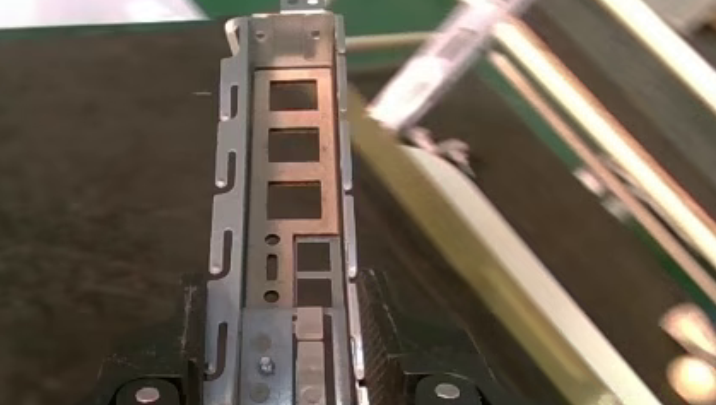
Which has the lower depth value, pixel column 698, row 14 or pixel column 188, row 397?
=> pixel column 188, row 397
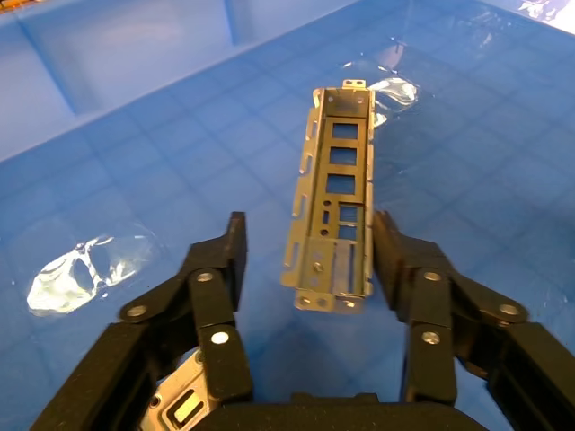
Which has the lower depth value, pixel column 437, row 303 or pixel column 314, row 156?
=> pixel column 437, row 303
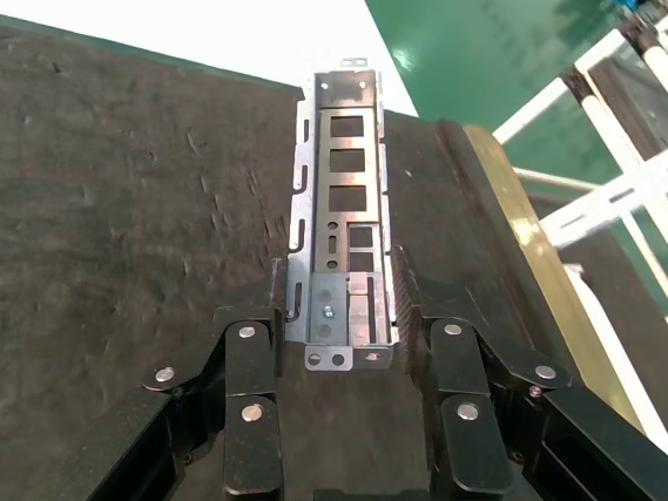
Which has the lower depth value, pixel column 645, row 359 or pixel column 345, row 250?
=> pixel column 345, row 250
